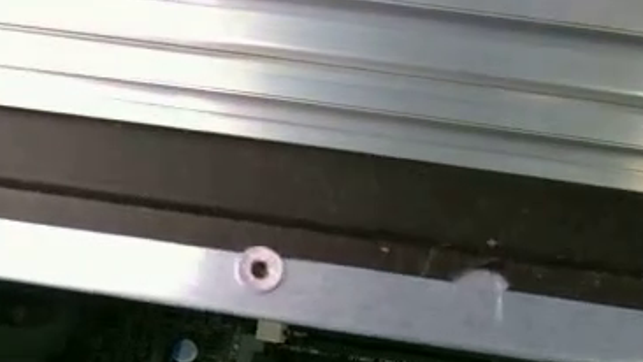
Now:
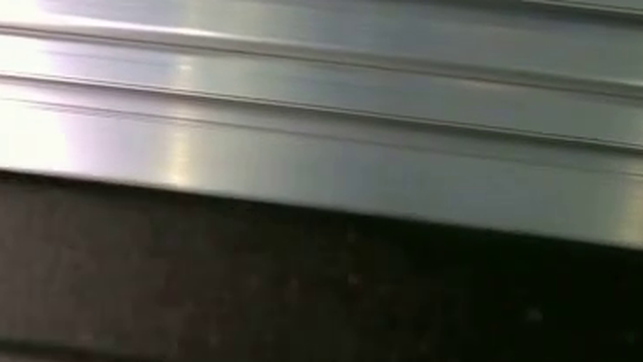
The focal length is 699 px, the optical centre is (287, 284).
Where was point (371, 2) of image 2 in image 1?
[489, 30]
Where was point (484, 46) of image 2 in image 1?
[584, 69]
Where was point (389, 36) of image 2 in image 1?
[504, 59]
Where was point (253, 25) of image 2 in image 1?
[389, 47]
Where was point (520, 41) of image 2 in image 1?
[615, 65]
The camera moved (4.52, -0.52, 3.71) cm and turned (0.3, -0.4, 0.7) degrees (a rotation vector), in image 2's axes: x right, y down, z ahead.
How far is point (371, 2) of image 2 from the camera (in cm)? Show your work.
In image 1: (489, 30)
Lens distortion: small
Without the rotation = (489, 30) rotated by (-0.3, 0.4, -0.7) degrees = (491, 31)
Disparity in x = 491 − 371 = 120 px
Pixels from centre = 491 − 287 = 204 px
Depth = (focal length × move right − pixels from centre × move ahead) / disparity = (699 × 4.52 − 204 × 3.71) / 120 = (3159.48 − 756.84) / 120 = 2402.64 / 120 = 20.0 cm
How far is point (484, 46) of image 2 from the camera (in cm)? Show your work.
In image 1: (584, 69)
Lens distortion: small
Without the rotation = (584, 69) rotated by (-0.3, 0.4, -0.7) degrees = (587, 69)
Disparity in x = 587 − 484 = 103 px
Pixels from centre = 587 − 287 = 300 px
Depth = (focal length × move right − pixels from centre × move ahead) / disparity = (699 × 4.52 − 300 × 3.71) / 103 = (3159.48 − 1113) / 103 = 2046.48 / 103 = 19.9 cm
